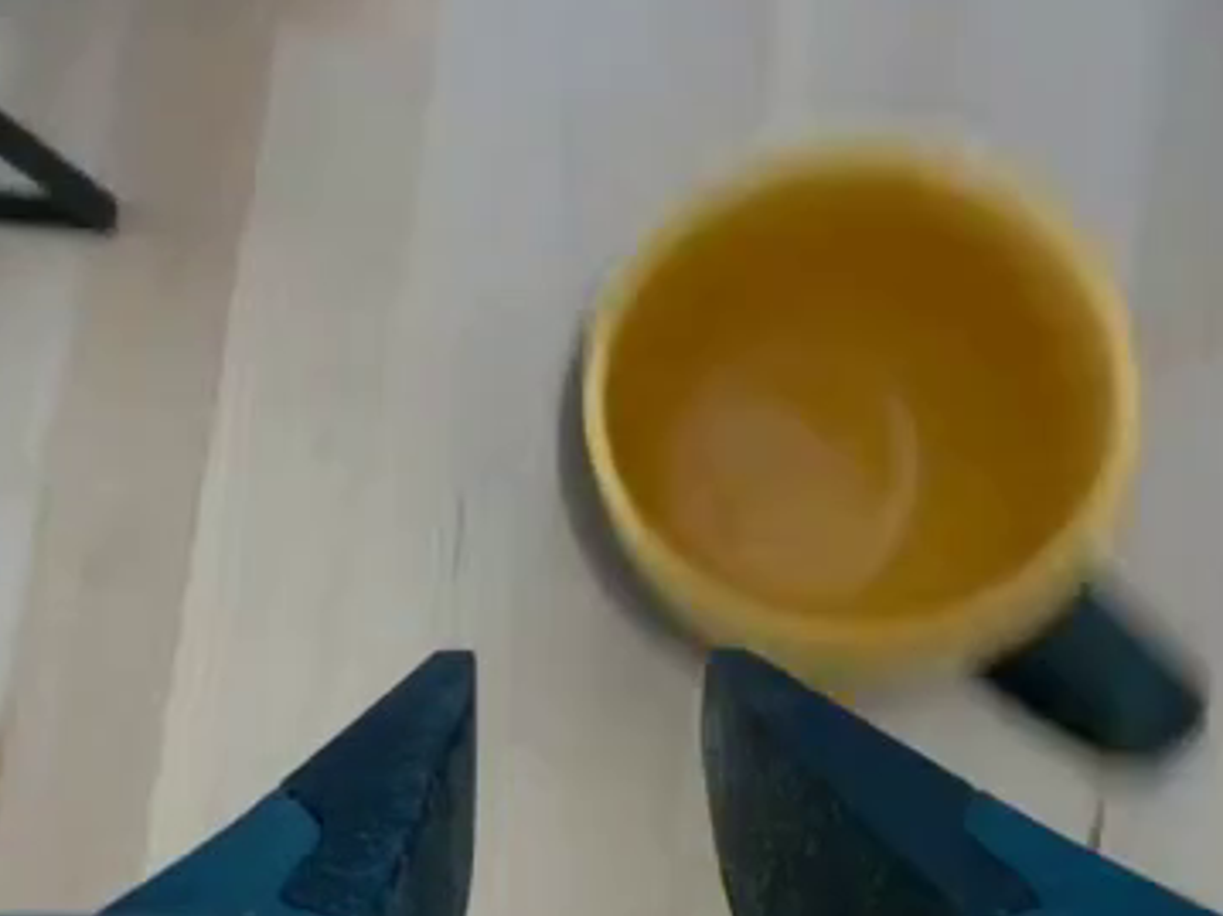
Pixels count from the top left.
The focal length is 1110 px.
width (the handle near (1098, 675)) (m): 0.041
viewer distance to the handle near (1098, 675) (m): 0.259
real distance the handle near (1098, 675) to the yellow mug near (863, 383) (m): 0.088
